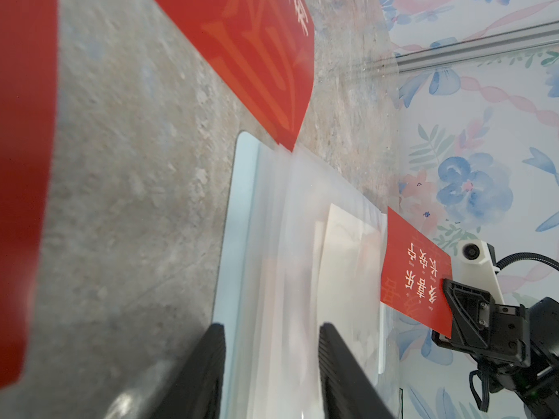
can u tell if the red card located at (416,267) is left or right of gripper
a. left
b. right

b. right

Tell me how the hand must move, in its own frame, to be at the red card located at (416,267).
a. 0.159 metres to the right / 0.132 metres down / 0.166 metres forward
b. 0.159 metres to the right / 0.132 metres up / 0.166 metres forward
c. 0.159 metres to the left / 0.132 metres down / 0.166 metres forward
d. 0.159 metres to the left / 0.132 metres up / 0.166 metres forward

a. 0.159 metres to the right / 0.132 metres down / 0.166 metres forward

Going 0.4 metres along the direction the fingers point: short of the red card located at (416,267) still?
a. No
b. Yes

a. No

